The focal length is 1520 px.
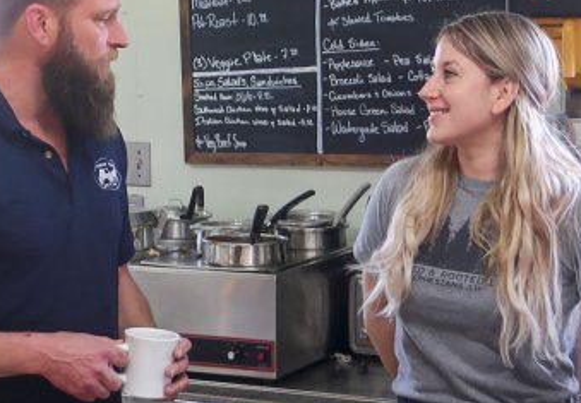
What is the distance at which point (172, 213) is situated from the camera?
3.86m

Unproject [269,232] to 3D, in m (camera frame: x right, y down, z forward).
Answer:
(-0.05, 0.07, 3.64)

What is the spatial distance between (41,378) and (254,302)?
101 cm

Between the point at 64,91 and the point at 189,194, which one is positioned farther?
the point at 189,194

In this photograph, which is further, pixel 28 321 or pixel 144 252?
pixel 144 252

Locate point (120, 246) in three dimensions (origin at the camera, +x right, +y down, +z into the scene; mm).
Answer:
(-279, 74, 2535)

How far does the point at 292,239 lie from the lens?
3601 millimetres

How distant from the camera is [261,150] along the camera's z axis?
3983mm

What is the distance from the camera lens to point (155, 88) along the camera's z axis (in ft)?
13.6

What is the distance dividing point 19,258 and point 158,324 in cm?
113

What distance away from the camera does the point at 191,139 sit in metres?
4.08

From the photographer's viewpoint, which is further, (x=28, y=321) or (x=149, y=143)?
(x=149, y=143)

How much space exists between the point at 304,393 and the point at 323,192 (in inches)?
32.2

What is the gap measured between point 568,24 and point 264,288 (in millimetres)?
865

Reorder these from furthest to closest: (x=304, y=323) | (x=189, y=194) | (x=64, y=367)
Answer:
(x=189, y=194) > (x=304, y=323) > (x=64, y=367)

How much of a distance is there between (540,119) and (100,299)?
78 centimetres

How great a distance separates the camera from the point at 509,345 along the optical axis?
7.83ft

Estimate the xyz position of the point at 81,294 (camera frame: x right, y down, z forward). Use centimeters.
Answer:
(-32, 14, 236)

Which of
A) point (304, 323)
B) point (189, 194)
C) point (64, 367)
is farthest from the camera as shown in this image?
point (189, 194)

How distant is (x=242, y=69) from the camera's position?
3.99 metres

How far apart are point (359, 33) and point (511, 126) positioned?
1.36 metres

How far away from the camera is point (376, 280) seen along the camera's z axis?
272 cm

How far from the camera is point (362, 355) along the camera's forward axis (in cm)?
347
